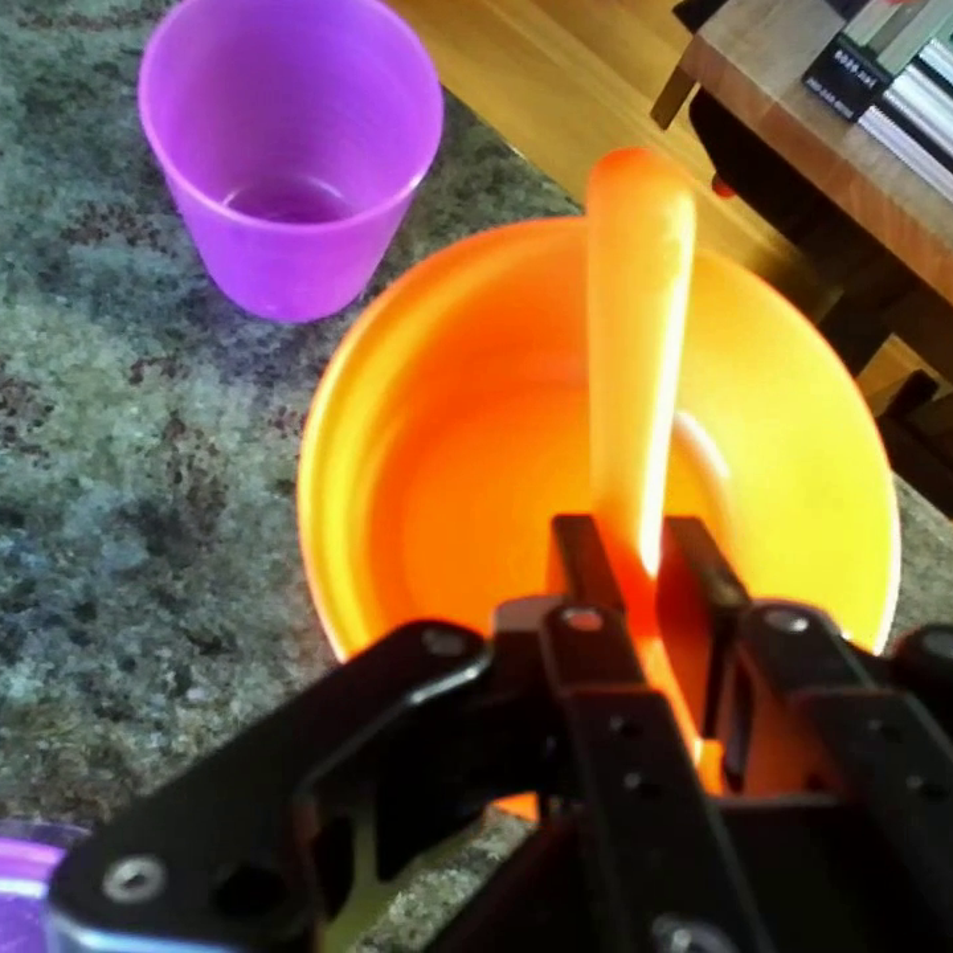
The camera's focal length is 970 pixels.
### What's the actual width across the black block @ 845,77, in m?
approx. 0.038 meters

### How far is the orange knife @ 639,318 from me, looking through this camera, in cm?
approx. 16.5 centimeters

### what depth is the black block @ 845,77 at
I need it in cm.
approx. 50.2 centimeters

